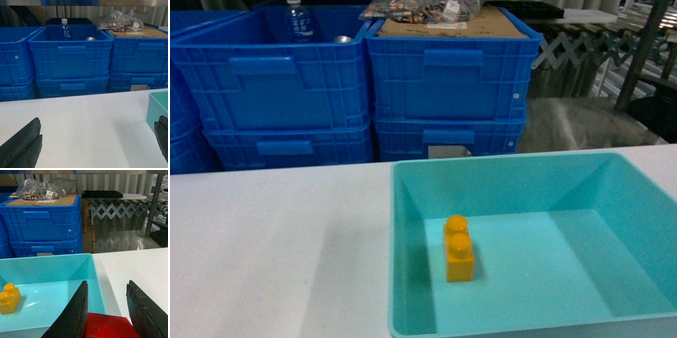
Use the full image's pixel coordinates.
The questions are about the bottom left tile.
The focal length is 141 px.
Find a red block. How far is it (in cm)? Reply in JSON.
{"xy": [107, 326], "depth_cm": 7.7}
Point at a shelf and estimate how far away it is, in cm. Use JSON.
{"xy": [153, 205], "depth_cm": 130.7}
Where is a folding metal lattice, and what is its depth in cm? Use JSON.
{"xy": [119, 208], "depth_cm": 153.3}
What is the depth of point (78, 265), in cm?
45.8
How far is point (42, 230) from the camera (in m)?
0.626
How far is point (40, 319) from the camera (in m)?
0.359
